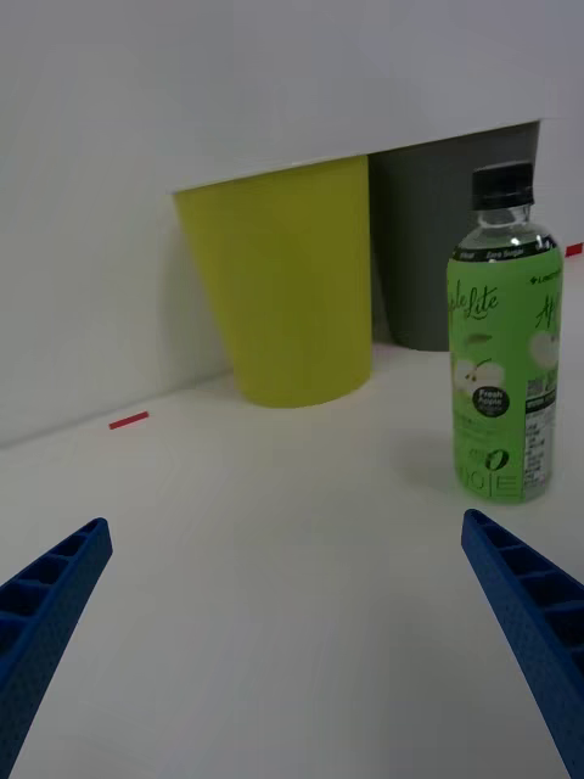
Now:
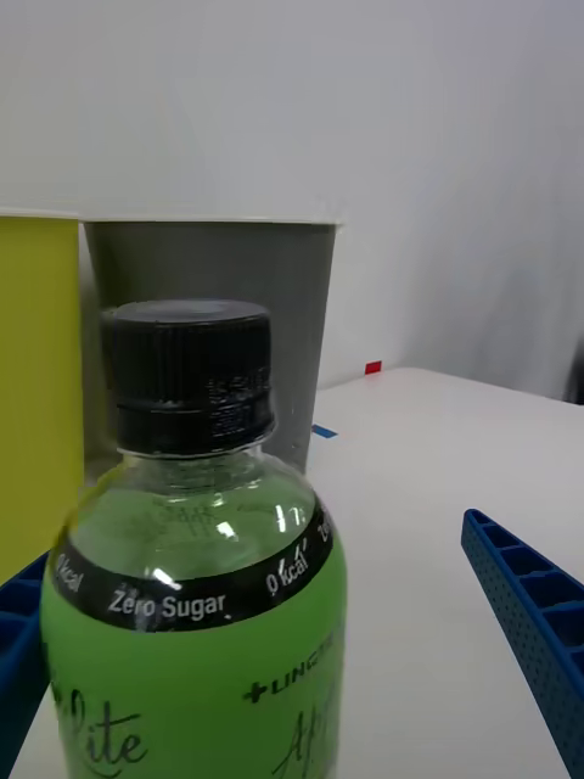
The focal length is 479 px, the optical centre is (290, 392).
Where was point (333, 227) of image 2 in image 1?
[538, 122]
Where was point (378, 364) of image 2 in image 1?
[579, 246]
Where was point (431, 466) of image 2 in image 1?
out of view
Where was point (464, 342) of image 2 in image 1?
out of view
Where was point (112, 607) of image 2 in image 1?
[486, 258]
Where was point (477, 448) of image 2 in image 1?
out of view
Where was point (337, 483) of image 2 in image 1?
hidden
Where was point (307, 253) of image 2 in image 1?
[518, 147]
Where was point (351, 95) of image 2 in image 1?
out of view
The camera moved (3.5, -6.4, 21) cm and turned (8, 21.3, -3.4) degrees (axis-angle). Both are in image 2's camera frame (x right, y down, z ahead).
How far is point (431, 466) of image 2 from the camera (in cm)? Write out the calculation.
Match in image 1: out of view, so can't triangulate
Estimated depth ~ 48.7 cm
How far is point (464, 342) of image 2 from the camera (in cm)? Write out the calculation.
Match in image 1: out of view, so can't triangulate
Estimated depth ~ 95.1 cm
